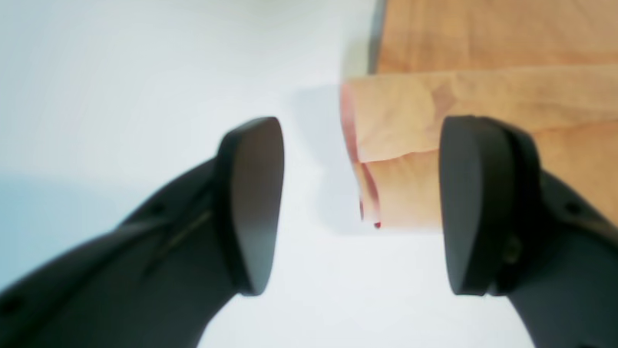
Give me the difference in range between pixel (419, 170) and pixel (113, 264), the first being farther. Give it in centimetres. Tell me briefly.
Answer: Pixel (419, 170) sits 12.7 cm further back.
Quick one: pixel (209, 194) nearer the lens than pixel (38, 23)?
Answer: yes
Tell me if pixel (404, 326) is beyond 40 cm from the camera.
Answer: no
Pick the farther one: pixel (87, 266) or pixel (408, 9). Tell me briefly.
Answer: Pixel (408, 9) is deeper.
